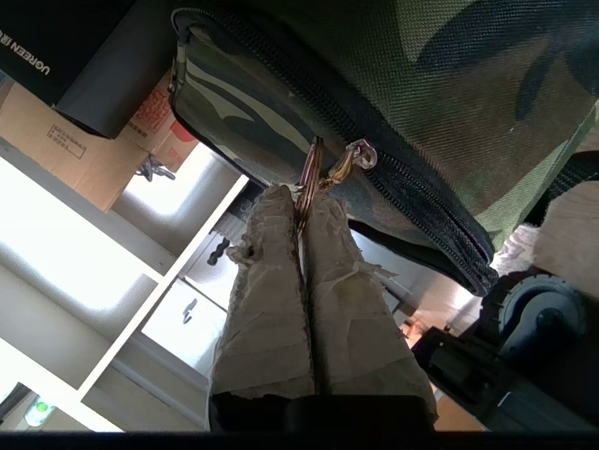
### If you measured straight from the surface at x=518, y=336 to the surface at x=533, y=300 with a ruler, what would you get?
About 5.6 cm apart.

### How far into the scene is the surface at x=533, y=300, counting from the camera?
The camera is 62.2 cm from the surface at x=533, y=300.

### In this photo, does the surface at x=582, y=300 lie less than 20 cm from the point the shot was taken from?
No

